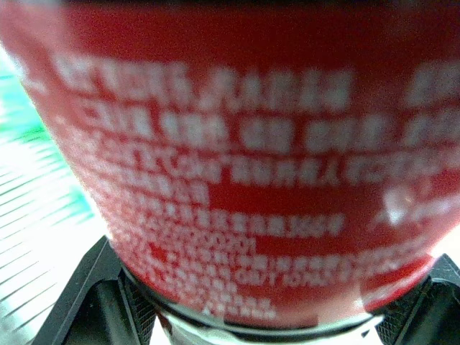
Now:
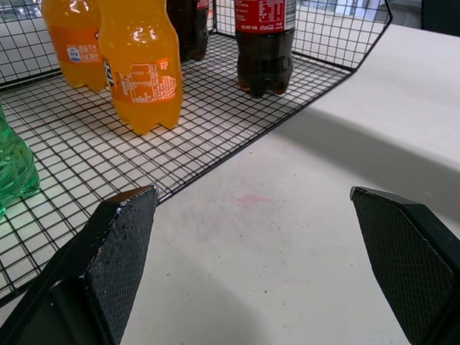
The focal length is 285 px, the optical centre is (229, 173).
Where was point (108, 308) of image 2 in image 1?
on the gripper
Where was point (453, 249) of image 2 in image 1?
on the gripper
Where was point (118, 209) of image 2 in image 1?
on the gripper
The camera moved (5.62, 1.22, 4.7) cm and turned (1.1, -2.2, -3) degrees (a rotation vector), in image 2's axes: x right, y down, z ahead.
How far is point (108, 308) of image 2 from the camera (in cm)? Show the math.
Same point in image 1: it moves with the camera, so can't triangulate
Estimated depth ≈ 6.5 cm
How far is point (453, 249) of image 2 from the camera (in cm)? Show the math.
Same point in image 1: it moves with the camera, so can't triangulate
Estimated depth ≈ 6.1 cm
